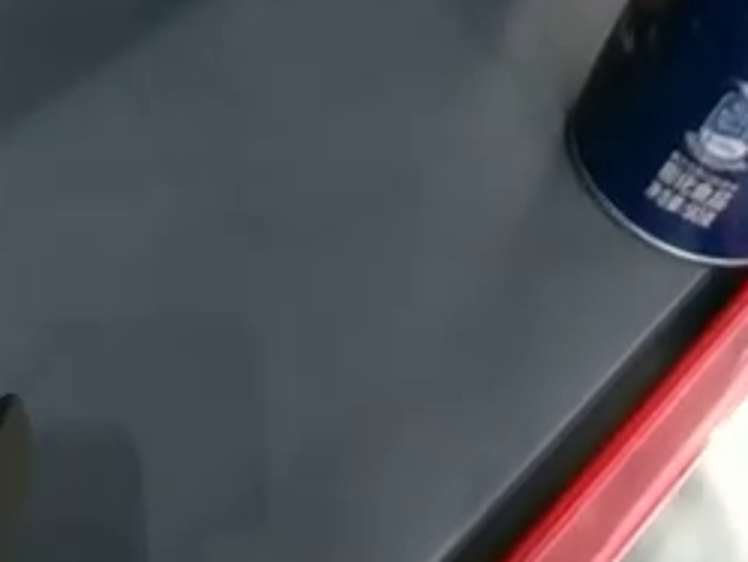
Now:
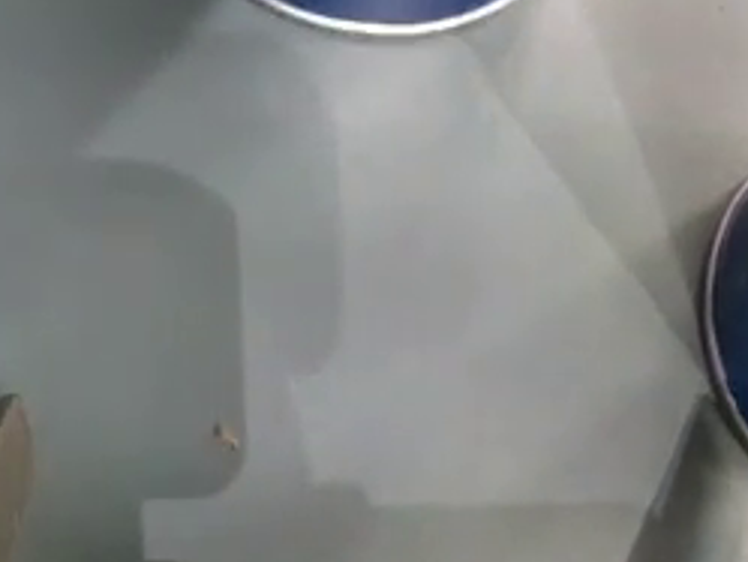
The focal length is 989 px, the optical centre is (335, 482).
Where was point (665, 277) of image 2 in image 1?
[553, 115]
